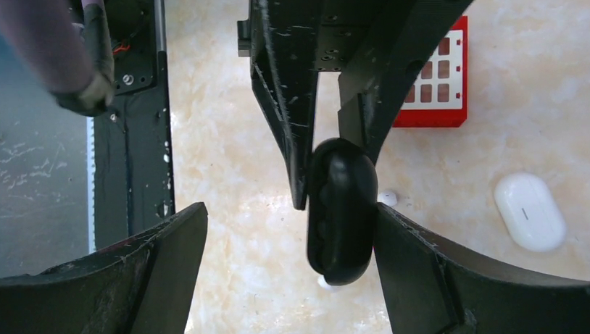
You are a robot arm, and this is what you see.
Operator: please estimate depth for pixel (548, 34)
Give it in centimeters. A rough figure will do.
Robot: The camera is 29 cm from pixel (548, 34).
Operator: Give the depth of pixel (536, 39) relative to the camera. Give it in centimeters. A rough figure will do.
Robot: That's 29 cm.
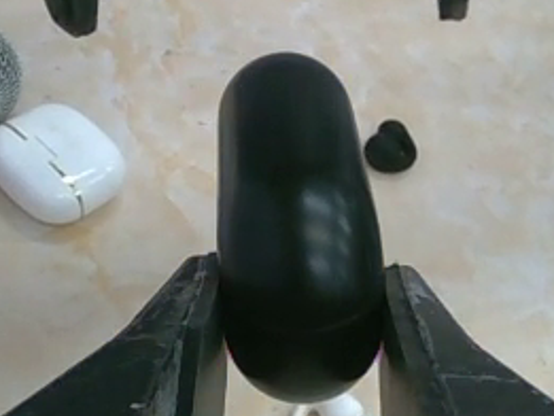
Operator: please estimate depth for pixel (139, 272)
Give it in centimeters. A rough figure will do.
Robot: The camera is 36 cm from pixel (139, 272).
Operator: Give the depth of pixel (506, 217) relative to the camera. Give it in centimeters. A rough figure will do.
Robot: That's 40 cm.
